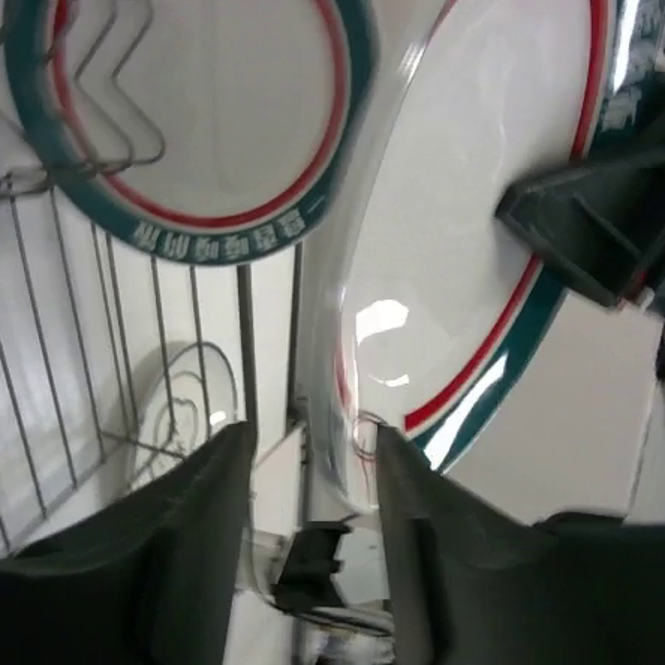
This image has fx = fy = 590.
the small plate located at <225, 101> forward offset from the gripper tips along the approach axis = 18.9 centimetres
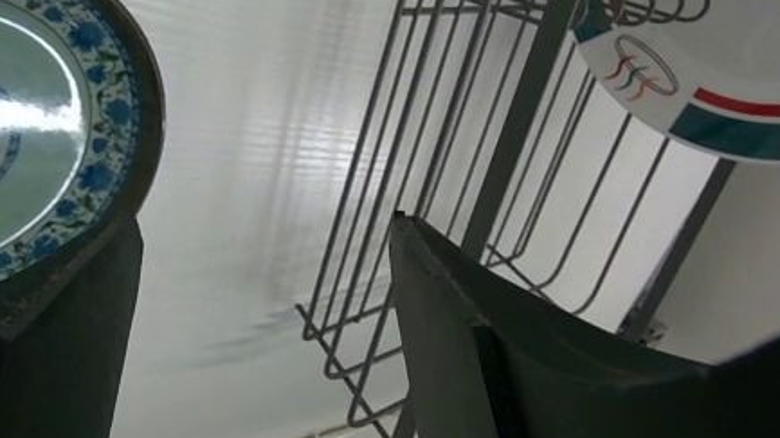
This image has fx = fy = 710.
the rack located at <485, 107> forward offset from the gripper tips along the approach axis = 20.9 centimetres
